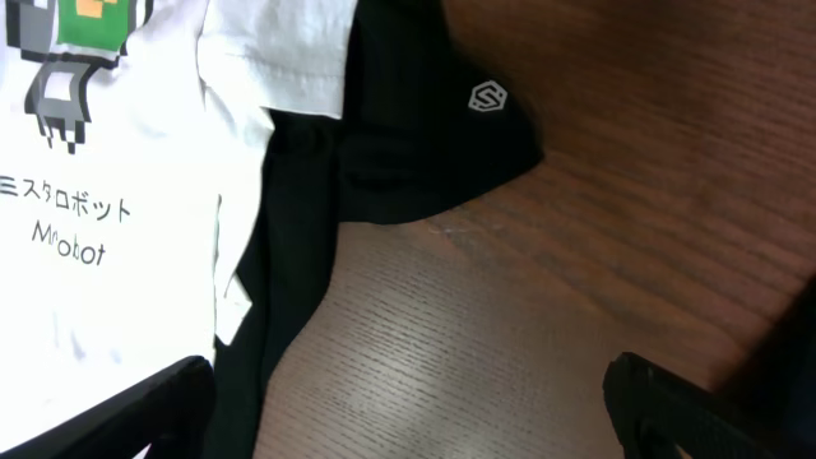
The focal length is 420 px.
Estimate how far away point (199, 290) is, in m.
0.23
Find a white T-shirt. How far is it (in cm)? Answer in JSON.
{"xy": [137, 128], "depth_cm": 21.7}
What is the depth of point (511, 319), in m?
0.22
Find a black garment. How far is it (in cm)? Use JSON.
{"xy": [384, 166], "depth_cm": 21.0}
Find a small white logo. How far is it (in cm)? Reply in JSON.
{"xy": [488, 96], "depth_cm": 20.5}
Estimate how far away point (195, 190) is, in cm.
22.2
